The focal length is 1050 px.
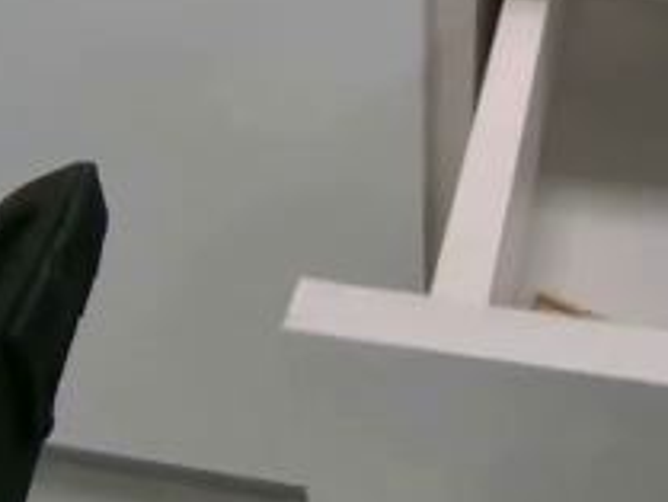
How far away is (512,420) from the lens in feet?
0.89

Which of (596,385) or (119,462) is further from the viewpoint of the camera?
(119,462)

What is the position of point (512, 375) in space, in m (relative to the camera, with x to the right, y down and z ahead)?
(0.045, 0.032, 0.260)

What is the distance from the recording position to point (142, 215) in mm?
558

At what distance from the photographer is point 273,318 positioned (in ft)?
1.93

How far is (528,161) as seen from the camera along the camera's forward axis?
1.464 feet

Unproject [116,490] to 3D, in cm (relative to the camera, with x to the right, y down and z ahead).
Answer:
(-16.4, 18.4, 81.9)

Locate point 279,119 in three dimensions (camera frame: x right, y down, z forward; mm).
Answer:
(-24, -60, 491)

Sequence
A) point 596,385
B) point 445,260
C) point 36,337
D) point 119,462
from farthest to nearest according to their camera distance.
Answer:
point 119,462
point 445,260
point 596,385
point 36,337

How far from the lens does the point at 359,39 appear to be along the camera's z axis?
45.0cm

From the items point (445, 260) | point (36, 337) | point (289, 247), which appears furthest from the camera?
point (289, 247)

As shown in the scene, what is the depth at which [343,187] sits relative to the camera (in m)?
0.51

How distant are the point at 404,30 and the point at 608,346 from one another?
8.71 inches

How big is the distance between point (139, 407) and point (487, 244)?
0.40 meters

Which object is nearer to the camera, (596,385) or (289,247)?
(596,385)

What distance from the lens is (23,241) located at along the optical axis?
0.377ft

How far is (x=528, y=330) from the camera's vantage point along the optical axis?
0.26 metres

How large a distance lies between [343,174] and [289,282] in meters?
0.09

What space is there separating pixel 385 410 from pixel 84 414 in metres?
0.46

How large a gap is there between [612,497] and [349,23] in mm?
240

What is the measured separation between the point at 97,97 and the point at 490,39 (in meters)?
0.19

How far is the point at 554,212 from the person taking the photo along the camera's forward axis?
1.731 ft
